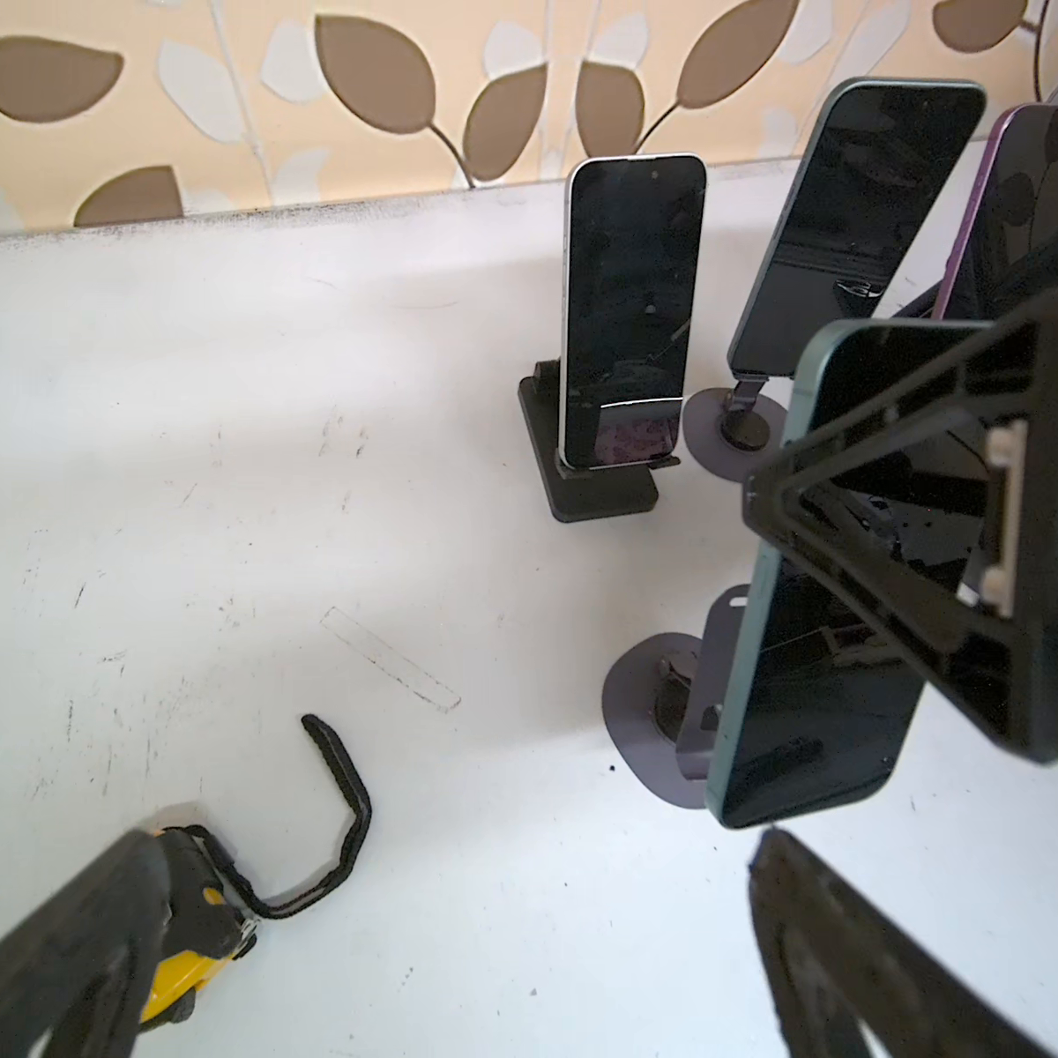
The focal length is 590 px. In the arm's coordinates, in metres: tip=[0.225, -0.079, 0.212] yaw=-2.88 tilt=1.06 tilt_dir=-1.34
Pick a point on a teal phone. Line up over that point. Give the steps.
Teal phone: at (818, 707)
Going straight down, the gripper lands at: (434, 926)
Offset right in the picture ≈ 0.113 m
Offset up in the picture ≈ 0.046 m
Picture right, in the arm's axes = (cos(yaw), sin(yaw)) = (cos(-2.88), sin(-2.88)) = (-0.966, -0.259)
Picture up, in the arm's axes = (-sin(yaw), cos(yaw)) = (0.259, -0.966)
Move = offset right * picture right + offset up * picture up = 0.113 * (-0.966, -0.259) + 0.046 * (0.259, -0.966) = (-0.097, -0.074) m
New position = tip + move = (0.225, -0.079) + (-0.097, -0.074) = (0.128, -0.153) m
Distance to move = sqrt((-0.097)^2 + (-0.074)^2) = 0.122 m
Lined up before the move (within 0.02 m)? 0.122 >= 0.02, so no
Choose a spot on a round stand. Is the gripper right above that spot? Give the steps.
Round stand: at (642, 696)
Going straight down, the gripper lands at: (434, 926)
Offset right in the picture ≈ 0.111 m
Offset up in the picture ≈ 0.098 m
Picture right, in the arm's axes = (cos(yaw), sin(yaw)) = (cos(-2.88), sin(-2.88)) = (-0.966, -0.259)
Picture up, in the arm's axes = (-sin(yaw), cos(yaw)) = (0.259, -0.966)
Move = offset right * picture right + offset up * picture up = 0.111 * (-0.966, -0.259) + 0.098 * (0.259, -0.966) = (-0.082, -0.123) m
New position = tip + move = (0.225, -0.079) + (-0.082, -0.123) = (0.143, -0.202) m
Distance to move = sqrt((-0.082)^2 + (-0.123)^2) = 0.148 m
Lined up (within 0.02 m)? 0.148 >= 0.02, so no
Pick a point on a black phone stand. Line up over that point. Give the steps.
Black phone stand: at (583, 494)
Going straight down, the gripper lands at: (434, 926)
Offset right in the picture ≈ 0.091 m
Offset up in the picture ≈ 0.217 m
Picture right, in the arm's axes = (cos(yaw), sin(yaw)) = (cos(-2.88), sin(-2.88)) = (-0.966, -0.259)
Picture up, in the arm's axes = (-sin(yaw), cos(yaw)) = (0.259, -0.966)
Move = offset right * picture right + offset up * picture up = 0.091 * (-0.966, -0.259) + 0.217 * (0.259, -0.966) = (-0.032, -0.233) m
New position = tip + move = (0.225, -0.079) + (-0.032, -0.233) = (0.193, -0.312) m
Distance to move = sqrt((-0.032)^2 + (-0.233)^2) = 0.235 m
Lined up before the move (within 0.02 m)? 0.235 >= 0.02, so no
